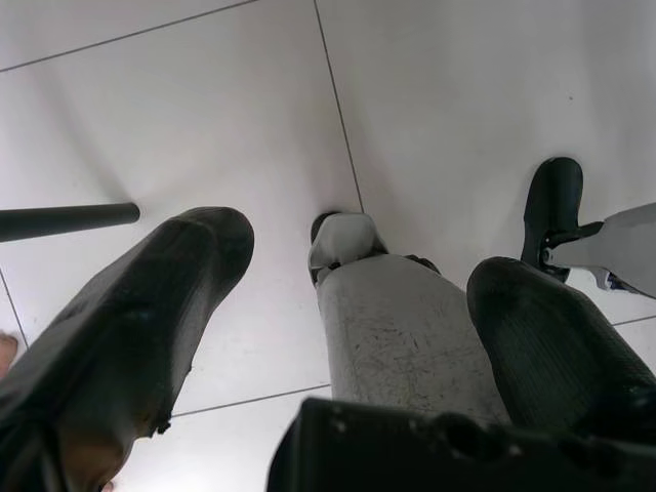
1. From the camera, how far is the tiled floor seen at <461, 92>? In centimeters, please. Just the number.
55.8
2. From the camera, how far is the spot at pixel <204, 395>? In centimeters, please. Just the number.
63.9
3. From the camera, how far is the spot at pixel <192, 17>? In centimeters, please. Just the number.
54.1
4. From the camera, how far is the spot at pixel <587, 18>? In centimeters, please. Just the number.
53.9
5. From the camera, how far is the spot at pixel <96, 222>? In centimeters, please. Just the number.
49.9
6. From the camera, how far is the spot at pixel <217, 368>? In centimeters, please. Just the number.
63.2
